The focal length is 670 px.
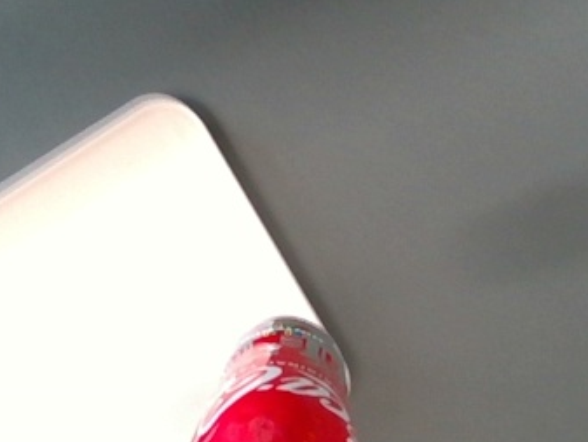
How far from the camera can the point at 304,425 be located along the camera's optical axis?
0.163 meters

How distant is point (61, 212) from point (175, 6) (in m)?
0.166

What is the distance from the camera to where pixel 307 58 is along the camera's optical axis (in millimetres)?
460

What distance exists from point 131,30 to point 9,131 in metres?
0.115

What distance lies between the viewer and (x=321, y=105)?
1.525 feet

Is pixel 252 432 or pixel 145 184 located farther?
pixel 145 184

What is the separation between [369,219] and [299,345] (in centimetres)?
26.6

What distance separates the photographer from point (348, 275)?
486mm

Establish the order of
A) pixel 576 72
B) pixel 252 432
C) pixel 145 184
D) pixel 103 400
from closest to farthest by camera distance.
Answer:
1. pixel 252 432
2. pixel 576 72
3. pixel 145 184
4. pixel 103 400

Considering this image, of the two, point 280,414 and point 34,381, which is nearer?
point 280,414

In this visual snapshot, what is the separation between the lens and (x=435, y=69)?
0.454 m

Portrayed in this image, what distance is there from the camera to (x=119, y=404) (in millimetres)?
520

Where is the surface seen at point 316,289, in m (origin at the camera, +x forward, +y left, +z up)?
(0.490, -0.017, -0.050)

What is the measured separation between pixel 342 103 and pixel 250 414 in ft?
1.068

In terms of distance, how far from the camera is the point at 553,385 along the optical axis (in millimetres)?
489

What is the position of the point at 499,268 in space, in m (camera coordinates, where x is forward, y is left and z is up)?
(0.476, -0.146, -0.034)

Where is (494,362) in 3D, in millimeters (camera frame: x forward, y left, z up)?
(489, -149, -105)

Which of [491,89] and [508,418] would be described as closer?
[491,89]

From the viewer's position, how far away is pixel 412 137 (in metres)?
0.464

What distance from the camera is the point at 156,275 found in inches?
19.54

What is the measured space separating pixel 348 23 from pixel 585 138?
17.5 centimetres

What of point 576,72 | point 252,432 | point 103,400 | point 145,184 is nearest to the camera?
point 252,432

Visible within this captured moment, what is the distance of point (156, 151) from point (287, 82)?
103mm
